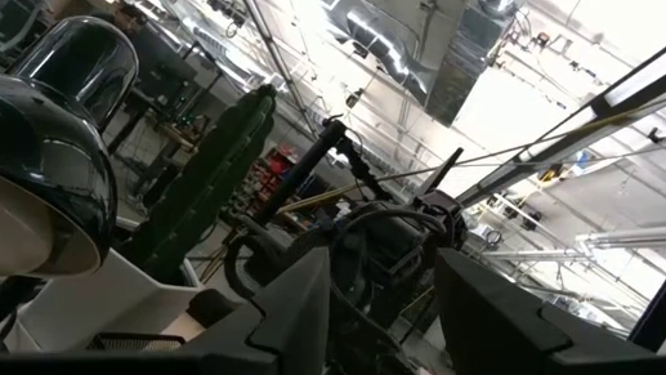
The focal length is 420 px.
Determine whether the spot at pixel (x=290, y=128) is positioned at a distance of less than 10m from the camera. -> yes
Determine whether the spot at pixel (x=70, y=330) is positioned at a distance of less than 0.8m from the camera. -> yes
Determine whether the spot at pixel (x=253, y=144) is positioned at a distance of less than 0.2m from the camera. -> no
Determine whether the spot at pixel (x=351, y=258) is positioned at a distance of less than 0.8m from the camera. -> yes
